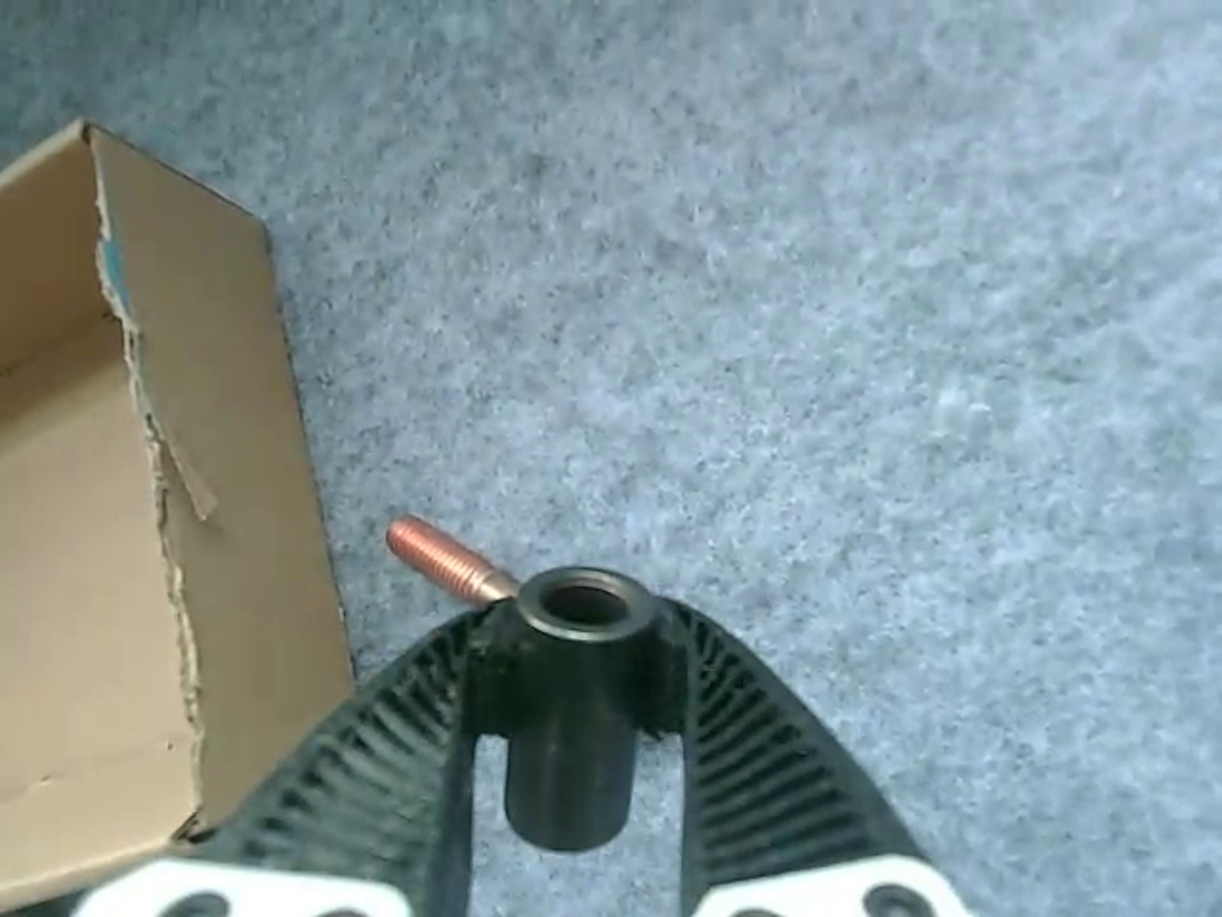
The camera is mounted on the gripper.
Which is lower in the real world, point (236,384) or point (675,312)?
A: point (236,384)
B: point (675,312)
B
